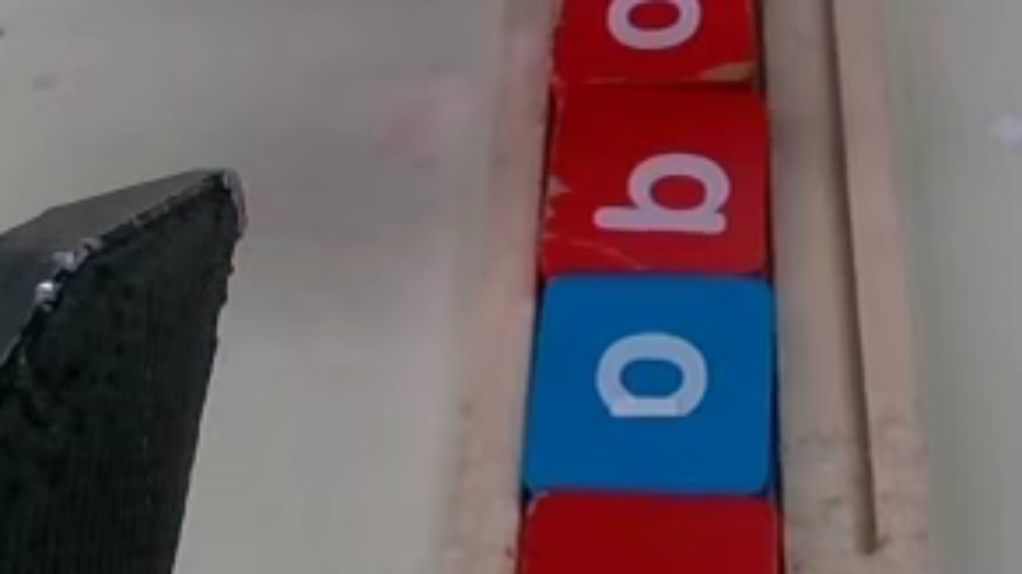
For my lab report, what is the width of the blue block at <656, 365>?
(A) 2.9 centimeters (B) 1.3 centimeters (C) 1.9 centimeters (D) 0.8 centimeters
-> (A)
